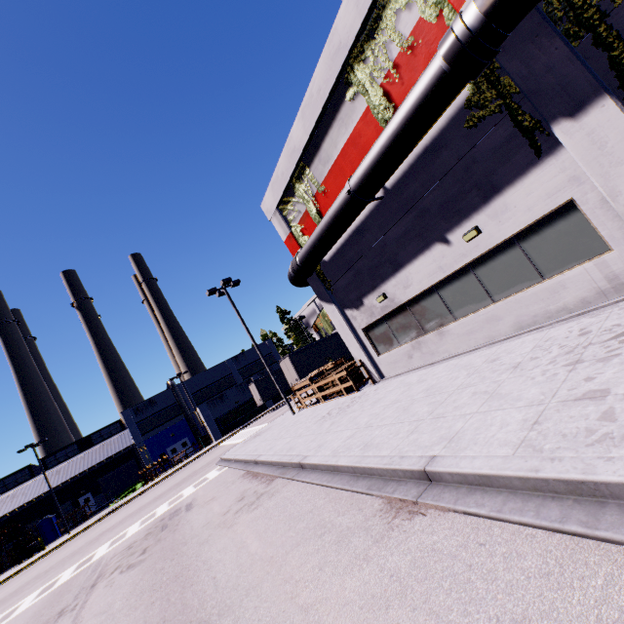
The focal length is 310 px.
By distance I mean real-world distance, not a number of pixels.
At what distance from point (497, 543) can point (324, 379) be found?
14.7 meters

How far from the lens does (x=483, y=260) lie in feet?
30.6

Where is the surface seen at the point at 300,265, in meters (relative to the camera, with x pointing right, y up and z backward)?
(-0.52, 2.13, -14.37)

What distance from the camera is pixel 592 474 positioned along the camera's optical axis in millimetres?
2865

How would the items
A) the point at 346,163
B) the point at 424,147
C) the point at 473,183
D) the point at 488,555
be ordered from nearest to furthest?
1. the point at 488,555
2. the point at 473,183
3. the point at 424,147
4. the point at 346,163

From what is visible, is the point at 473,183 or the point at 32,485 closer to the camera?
the point at 473,183

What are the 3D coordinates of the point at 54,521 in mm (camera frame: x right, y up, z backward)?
(-31797, -25786, -38469)

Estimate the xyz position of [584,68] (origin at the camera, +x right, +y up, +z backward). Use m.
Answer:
(5.36, 4.78, -6.14)

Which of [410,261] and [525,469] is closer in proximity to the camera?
[525,469]

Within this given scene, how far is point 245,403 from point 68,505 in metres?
28.3

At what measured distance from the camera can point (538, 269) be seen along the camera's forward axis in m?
8.30

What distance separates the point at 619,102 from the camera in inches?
236

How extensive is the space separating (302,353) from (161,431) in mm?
30025

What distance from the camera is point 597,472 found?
9.37 feet

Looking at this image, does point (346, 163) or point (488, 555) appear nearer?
point (488, 555)

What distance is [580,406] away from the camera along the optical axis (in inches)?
157

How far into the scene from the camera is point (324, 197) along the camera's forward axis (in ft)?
43.8

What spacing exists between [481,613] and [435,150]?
9.95 metres

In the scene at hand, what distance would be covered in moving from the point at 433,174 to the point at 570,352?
6.25m

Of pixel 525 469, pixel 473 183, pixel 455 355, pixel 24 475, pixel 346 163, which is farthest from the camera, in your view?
pixel 24 475

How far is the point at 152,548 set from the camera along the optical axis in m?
10.1

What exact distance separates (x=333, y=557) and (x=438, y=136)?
33.2 feet

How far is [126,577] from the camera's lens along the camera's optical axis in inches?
345
